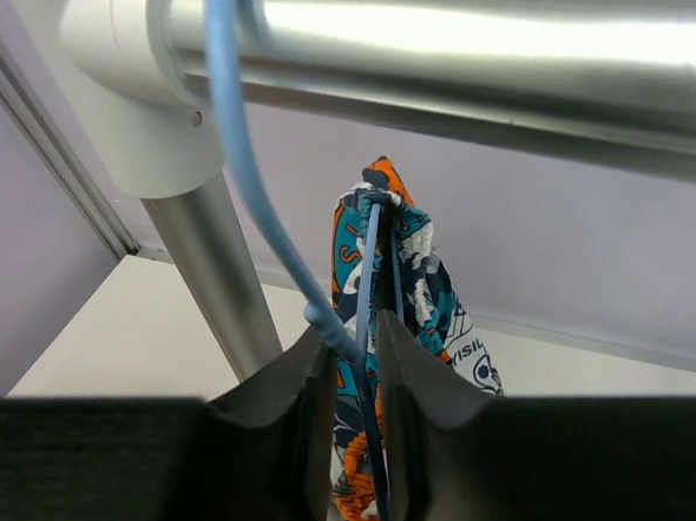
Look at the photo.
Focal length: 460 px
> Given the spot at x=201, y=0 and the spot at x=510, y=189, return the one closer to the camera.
That would be the spot at x=201, y=0.
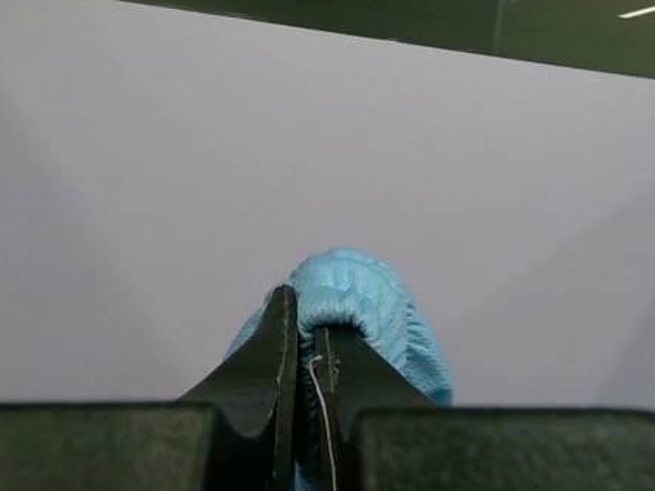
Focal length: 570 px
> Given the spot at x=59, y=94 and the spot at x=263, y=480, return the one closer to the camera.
That would be the spot at x=263, y=480.
